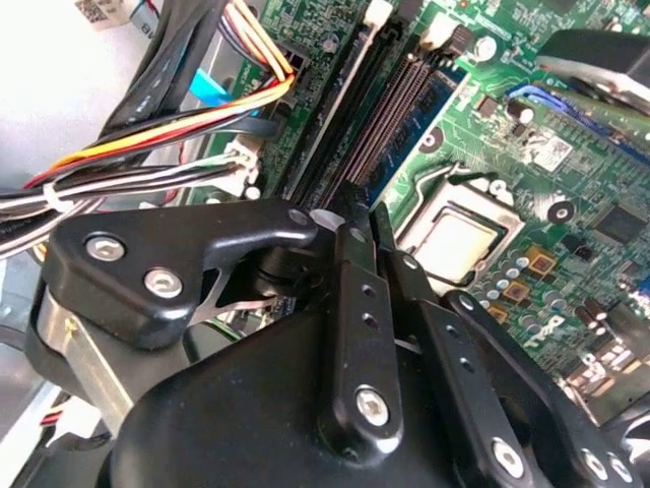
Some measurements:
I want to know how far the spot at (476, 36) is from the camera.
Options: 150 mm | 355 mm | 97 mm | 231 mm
150 mm
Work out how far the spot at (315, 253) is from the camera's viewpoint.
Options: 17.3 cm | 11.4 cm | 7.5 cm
11.4 cm
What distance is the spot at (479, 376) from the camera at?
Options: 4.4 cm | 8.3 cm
8.3 cm
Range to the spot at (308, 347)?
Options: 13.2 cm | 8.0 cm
8.0 cm
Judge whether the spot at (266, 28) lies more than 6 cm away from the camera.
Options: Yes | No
Yes
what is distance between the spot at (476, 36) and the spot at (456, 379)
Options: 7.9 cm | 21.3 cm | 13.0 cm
13.0 cm
